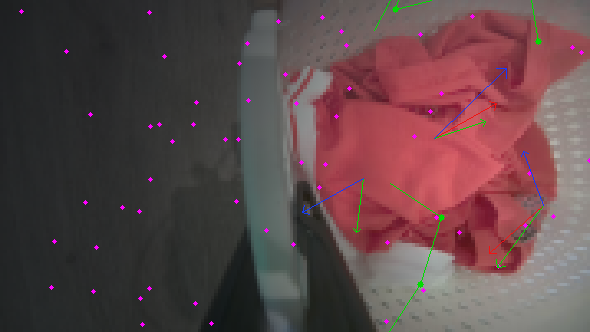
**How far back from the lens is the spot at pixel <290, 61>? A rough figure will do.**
148 mm

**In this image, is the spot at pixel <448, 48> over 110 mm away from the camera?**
Yes

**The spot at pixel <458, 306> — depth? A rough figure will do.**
152 mm

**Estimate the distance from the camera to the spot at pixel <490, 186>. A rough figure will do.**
177 mm

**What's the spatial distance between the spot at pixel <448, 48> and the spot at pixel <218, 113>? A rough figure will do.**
234 mm

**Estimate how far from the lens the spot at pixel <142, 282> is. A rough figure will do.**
253 mm

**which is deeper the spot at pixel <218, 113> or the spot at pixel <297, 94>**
The spot at pixel <218, 113>

